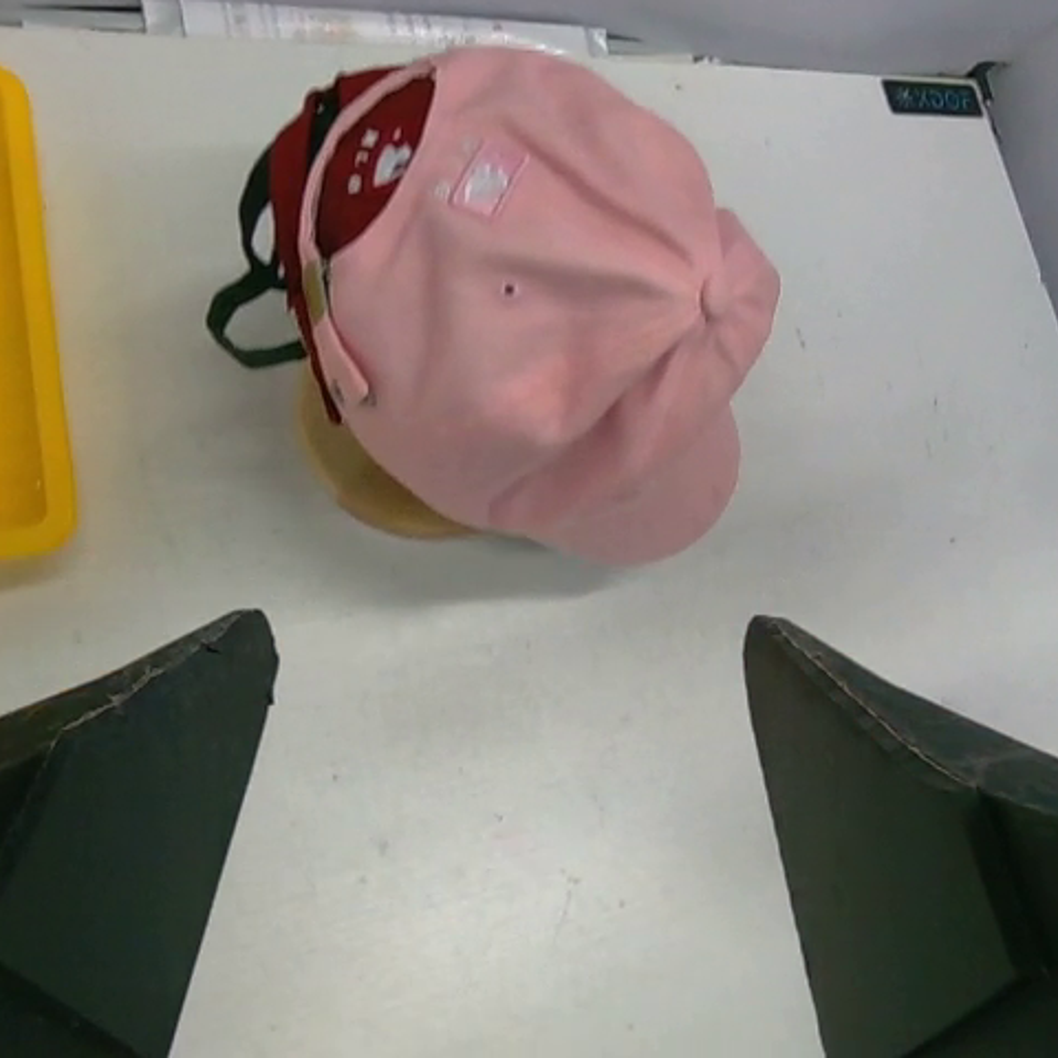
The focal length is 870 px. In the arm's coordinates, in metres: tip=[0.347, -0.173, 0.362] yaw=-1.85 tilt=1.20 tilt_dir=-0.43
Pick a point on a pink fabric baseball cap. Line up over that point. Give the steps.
Pink fabric baseball cap: at (545, 325)
Going straight down, the gripper lands at: (293, 737)
Gap right in the image ~ 0.045 m
Gap up in the image ~ 0.122 m
Image right, in the arm's axes = (cos(yaw), sin(yaw)) = (cos(-1.85), sin(-1.85)) = (-0.276, -0.961)
Image up, in the arm's axes = (-sin(yaw), cos(yaw)) = (0.961, -0.276)
Move = gap right * image right + gap up * image up = 0.045 * (-0.276, -0.961) + 0.122 * (0.961, -0.276) = (0.105, -0.077) m
Target = tip + move = (0.347, -0.173) + (0.105, -0.077) = (0.452, -0.250) m
Distance to move = sqrt(0.105**2 + (-0.077)**2) = 0.130 m
Lined up before moving (within 0.02 m)? 0.130 >= 0.02, so no
